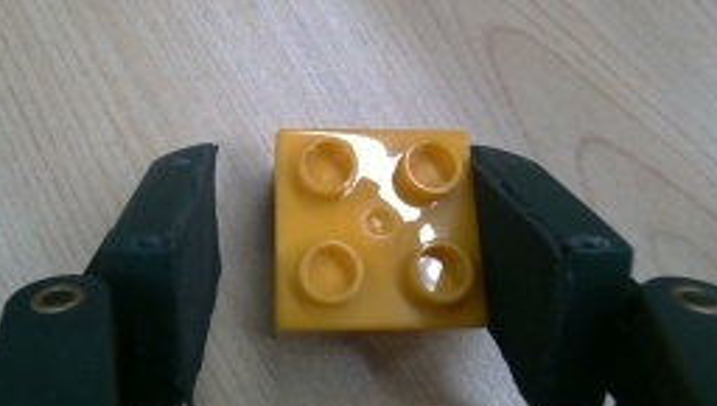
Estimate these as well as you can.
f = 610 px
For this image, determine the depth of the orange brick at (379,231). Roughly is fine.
Roughly 0.10 metres
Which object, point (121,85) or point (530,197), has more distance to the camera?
Point (121,85)
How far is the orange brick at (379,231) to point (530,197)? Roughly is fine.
Roughly 0.03 metres
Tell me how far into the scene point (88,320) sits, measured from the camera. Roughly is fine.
Roughly 0.06 metres
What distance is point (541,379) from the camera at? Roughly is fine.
Roughly 0.08 metres
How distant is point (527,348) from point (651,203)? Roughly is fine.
Roughly 0.06 metres
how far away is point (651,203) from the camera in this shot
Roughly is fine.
Roughly 0.12 metres
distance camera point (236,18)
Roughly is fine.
Roughly 0.12 metres
